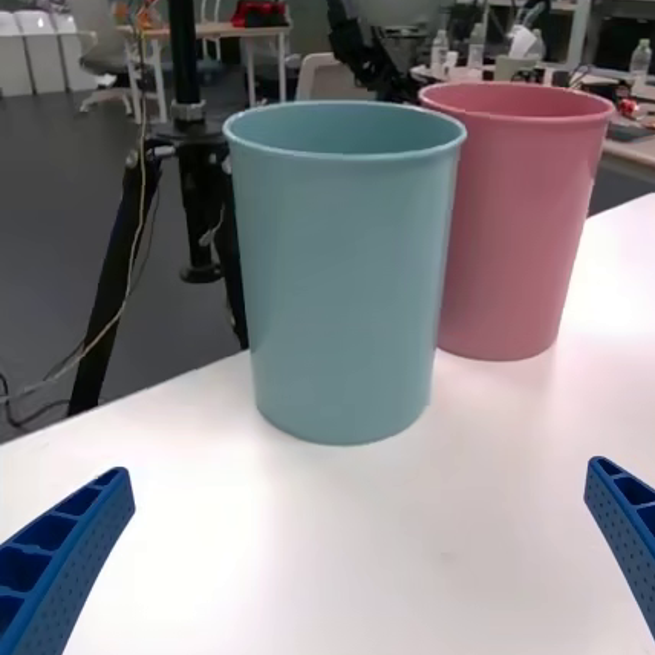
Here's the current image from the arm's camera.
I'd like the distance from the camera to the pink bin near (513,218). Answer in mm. Roughly 482 millimeters from the viewpoint.
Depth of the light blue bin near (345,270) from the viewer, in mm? Estimated at 376 millimeters.
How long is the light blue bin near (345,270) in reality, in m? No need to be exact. It's 0.27 meters long.
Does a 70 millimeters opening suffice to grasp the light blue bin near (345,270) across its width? nope
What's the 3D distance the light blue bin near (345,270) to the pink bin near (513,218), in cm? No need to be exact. My estimate is 18 centimeters.
